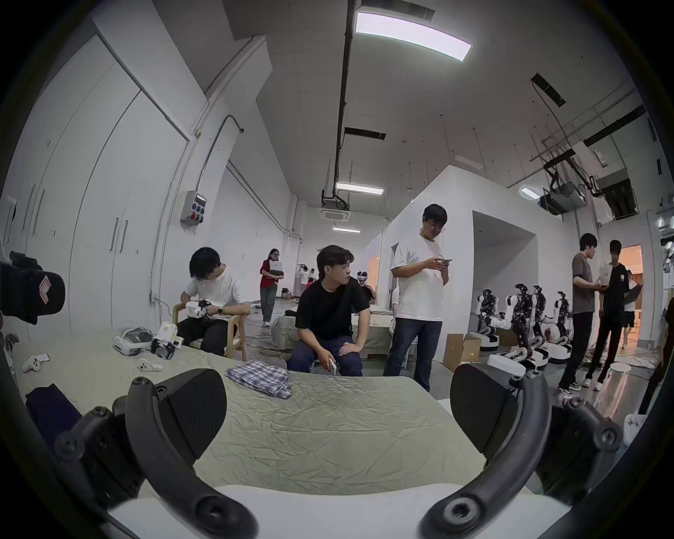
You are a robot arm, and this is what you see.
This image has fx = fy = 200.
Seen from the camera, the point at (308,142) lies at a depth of 568.3 centimeters.
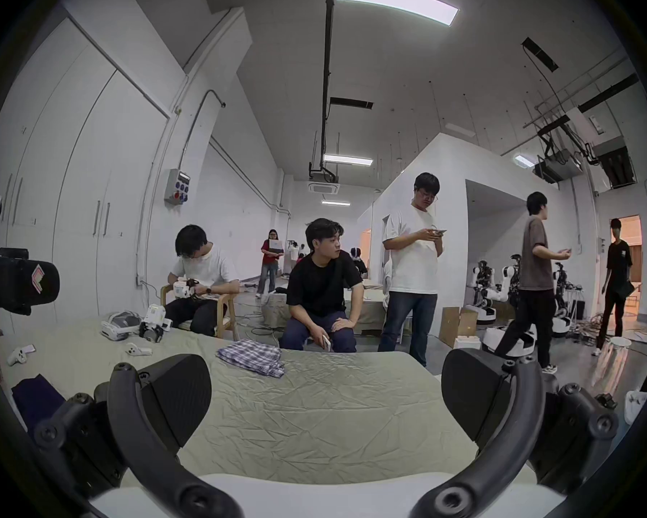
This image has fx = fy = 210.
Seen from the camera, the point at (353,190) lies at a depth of 890.9 centimeters.
